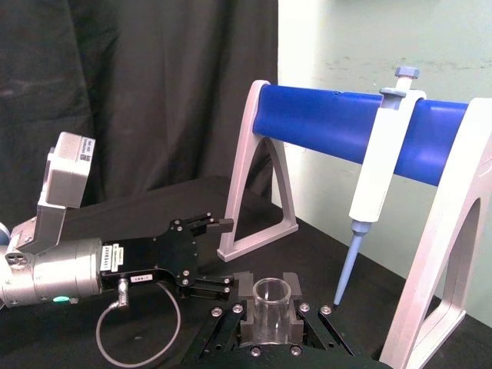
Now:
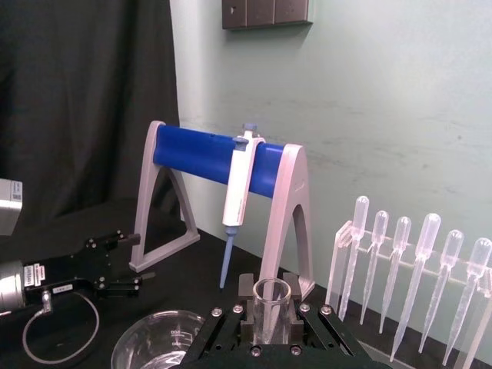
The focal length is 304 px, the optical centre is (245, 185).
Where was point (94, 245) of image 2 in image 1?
[179, 228]
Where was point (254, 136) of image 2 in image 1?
[412, 88]
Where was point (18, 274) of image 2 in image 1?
[93, 255]
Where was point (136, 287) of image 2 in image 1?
[226, 289]
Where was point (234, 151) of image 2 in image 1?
[380, 111]
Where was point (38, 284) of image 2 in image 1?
[115, 269]
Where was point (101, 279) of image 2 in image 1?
[185, 273]
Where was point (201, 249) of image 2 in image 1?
[301, 243]
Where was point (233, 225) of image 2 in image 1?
[365, 221]
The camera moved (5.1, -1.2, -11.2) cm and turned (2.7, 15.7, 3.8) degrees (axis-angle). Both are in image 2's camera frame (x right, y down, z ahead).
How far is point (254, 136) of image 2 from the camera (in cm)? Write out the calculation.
Same point in image 1: (412, 88)
Lens distortion: small
Corrected for the turn = (412, 88) rotated by (-2.7, -15.7, -3.8) degrees = (309, 105)
Disparity in x = 309 - 254 = 55 px
Pixels from centre = 309 - 245 = 64 px
Depth = (focal length * move right - pixels from centre * move ahead) / disparity = (304 * 5.1 - 64 * (-11.2)) / 55 = (1550.4 - (-716.8)) / 55 = 2267.2 / 55 = 41.2 cm
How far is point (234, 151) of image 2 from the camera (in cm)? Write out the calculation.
Same point in image 1: (380, 111)
Lens distortion: small
Corrected for the turn = (380, 111) rotated by (-2.7, -15.7, -3.8) degrees = (284, 126)
Disparity in x = 284 - 234 = 50 px
Pixels from centre = 284 - 245 = 39 px
Depth = (focal length * move right - pixels from centre * move ahead) / disparity = (304 * 5.1 - 39 * (-11.2)) / 50 = (1550.4 - (-436.8)) / 50 = 1987.2 / 50 = 39.7 cm
